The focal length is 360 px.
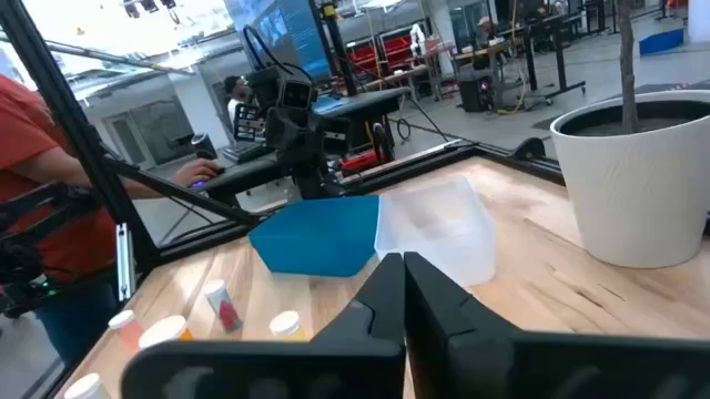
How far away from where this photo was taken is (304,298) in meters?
0.462

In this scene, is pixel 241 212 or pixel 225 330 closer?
pixel 225 330

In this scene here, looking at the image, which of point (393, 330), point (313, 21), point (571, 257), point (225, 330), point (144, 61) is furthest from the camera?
point (144, 61)

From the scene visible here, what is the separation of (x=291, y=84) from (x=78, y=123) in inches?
15.92

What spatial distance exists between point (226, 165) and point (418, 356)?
131.2cm

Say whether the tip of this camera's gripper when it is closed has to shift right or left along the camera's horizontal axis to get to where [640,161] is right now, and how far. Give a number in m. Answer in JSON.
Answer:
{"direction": "right", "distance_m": 0.217}

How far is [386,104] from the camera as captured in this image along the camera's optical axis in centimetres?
125.2

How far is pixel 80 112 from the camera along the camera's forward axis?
64.4 cm

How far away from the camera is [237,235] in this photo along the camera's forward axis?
777 millimetres

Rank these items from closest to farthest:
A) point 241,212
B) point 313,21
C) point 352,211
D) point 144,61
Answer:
point 352,211, point 241,212, point 313,21, point 144,61

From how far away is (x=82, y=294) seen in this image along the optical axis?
2.532 ft

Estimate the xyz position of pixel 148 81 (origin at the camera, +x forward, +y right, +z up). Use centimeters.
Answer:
(452.7, -269.6, 155.1)

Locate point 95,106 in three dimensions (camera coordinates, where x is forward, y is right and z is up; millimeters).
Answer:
(4407, -3279, 1196)

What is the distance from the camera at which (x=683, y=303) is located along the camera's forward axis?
288 millimetres

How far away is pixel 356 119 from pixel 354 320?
1.203 metres

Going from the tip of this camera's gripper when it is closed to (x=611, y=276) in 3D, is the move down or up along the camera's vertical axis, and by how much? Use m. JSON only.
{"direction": "down", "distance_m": 0.052}

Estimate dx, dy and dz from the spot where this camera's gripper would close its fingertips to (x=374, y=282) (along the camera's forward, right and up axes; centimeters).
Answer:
(-2.5, -0.7, 0.0)

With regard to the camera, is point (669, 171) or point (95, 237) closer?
point (669, 171)

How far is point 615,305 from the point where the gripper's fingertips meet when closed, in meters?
0.295

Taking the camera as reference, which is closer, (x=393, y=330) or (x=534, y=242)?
(x=393, y=330)

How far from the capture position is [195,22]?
4.489 m

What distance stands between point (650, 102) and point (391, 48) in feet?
16.816

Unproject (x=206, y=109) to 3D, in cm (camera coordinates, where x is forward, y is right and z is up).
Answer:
(484.3, -207.2, 127.5)

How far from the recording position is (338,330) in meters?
0.061

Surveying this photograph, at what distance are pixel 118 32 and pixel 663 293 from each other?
5.449 metres

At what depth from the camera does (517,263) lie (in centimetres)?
40.0
